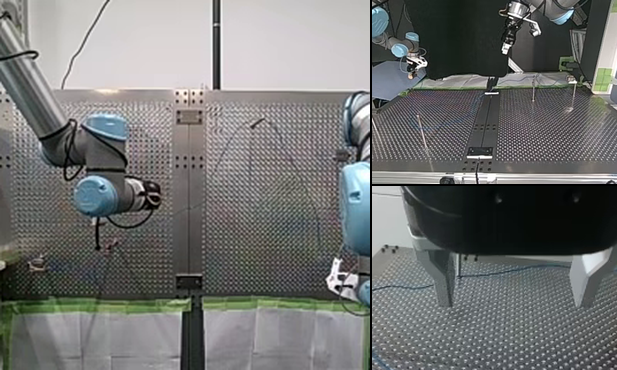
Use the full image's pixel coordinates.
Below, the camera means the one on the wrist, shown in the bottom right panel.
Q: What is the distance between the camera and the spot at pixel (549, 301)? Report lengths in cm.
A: 82.2 centimetres
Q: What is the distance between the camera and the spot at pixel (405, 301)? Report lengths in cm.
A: 77.7 centimetres
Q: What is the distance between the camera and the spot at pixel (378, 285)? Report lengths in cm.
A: 83.0 centimetres
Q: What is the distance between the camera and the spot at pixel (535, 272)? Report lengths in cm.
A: 95.4 centimetres
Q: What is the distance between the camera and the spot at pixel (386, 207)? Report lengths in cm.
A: 144.1 centimetres
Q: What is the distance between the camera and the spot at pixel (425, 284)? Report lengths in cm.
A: 85.4 centimetres
